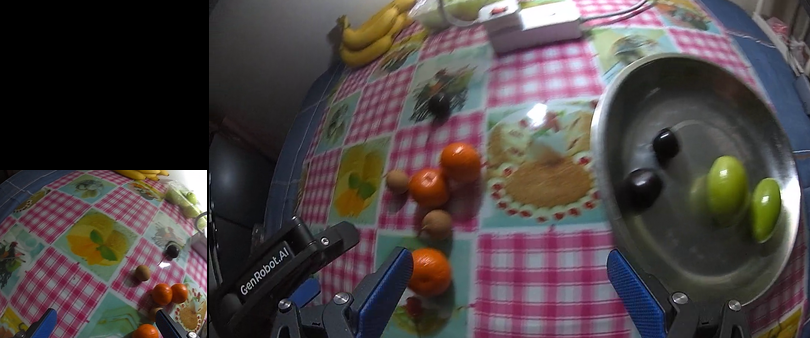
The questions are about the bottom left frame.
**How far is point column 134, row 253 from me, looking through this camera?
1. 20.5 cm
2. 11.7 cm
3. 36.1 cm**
1

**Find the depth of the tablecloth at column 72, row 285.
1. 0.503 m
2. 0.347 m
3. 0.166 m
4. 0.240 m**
3

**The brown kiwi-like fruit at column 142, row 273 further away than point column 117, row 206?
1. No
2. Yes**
1

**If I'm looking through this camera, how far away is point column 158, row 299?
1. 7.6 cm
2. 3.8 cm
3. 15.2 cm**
3

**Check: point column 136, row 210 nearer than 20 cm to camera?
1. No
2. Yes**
1

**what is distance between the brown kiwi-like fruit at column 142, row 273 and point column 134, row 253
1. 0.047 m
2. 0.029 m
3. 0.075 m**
1

